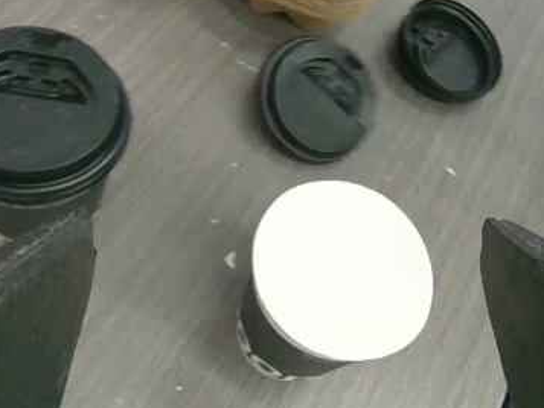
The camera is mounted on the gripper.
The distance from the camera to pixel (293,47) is 45.5 cm.
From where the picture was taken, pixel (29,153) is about 28.5 cm away.
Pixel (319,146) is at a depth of 44.3 cm.
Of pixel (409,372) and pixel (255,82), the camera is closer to pixel (409,372).
